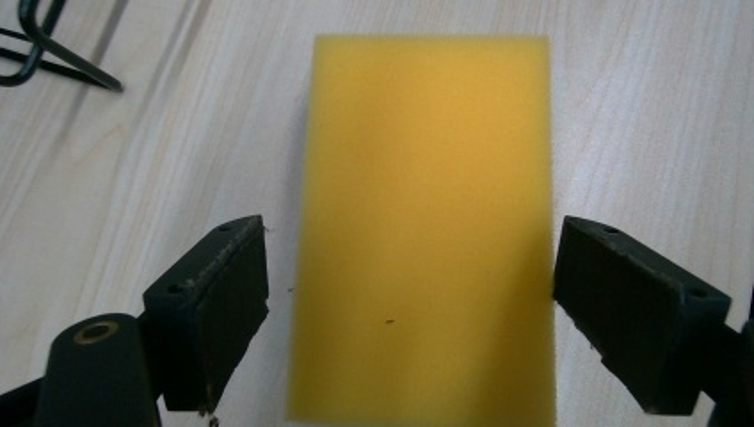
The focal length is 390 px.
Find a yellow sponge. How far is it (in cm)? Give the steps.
Location: (424, 221)
Opposite edges: (301, 231), (550, 231)
Size in the image = 550 - 301 = 249 px
Actual size ≈ 6.7 cm
Distance from the camera = focal length × actual size / size in the image = 390 × 6.7 / 249 = 10.5 cm
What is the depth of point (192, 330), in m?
0.07
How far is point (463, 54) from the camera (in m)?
0.11
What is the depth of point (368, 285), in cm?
10.3
